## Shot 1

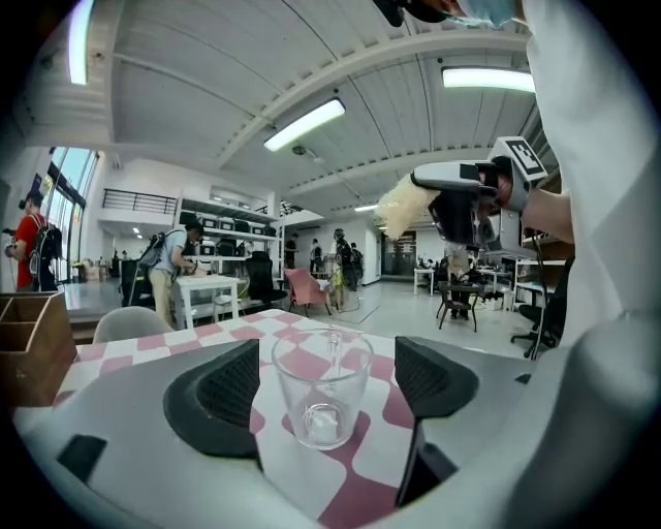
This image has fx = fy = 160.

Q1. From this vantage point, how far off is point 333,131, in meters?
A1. That's 1.91 m.

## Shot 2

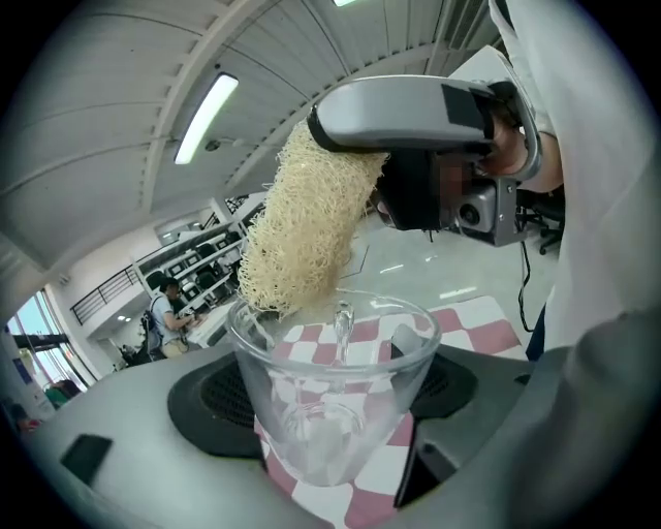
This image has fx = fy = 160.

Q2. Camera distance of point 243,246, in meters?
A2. Point 243,246 sits about 3.09 m away.

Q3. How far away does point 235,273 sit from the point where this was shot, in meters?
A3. Around 2.25 m.

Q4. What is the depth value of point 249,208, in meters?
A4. Around 4.85 m.

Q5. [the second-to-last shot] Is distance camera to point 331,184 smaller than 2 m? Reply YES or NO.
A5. NO

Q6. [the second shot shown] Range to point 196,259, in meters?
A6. It's about 1.95 m away.

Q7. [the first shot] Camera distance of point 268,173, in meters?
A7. Estimated at 2.95 m.

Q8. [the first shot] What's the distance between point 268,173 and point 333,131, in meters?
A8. About 1.74 m apart.

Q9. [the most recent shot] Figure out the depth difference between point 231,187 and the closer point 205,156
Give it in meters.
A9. It's 1.21 m farther away.

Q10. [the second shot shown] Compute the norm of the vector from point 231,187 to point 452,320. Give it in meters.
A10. Best guess: 4.13 m.

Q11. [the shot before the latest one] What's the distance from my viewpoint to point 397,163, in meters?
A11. It's about 2.43 m away.

